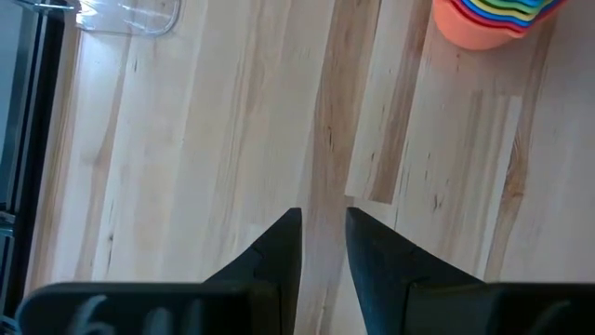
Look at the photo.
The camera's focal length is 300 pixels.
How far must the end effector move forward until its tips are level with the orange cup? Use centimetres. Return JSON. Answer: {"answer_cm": 16.1}
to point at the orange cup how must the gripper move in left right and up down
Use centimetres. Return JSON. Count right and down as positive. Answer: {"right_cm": 12.7, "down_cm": -7.4}
